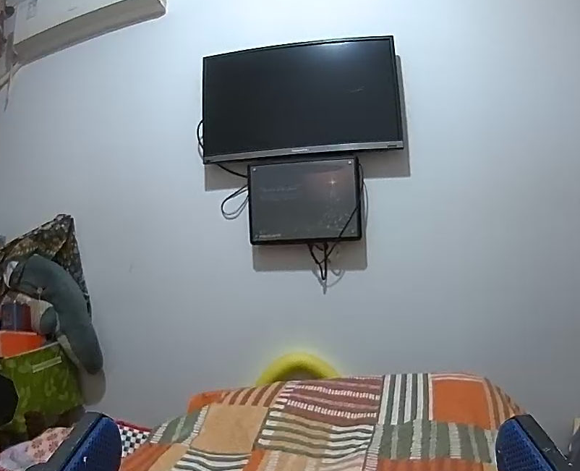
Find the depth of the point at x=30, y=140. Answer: 6.2 feet
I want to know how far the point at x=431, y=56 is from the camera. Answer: 5.1 feet
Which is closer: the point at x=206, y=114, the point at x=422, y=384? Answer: The point at x=422, y=384
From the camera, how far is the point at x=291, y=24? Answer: 5.4 feet
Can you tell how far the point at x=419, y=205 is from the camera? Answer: 5.1 feet
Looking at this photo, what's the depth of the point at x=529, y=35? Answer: 4.8 feet
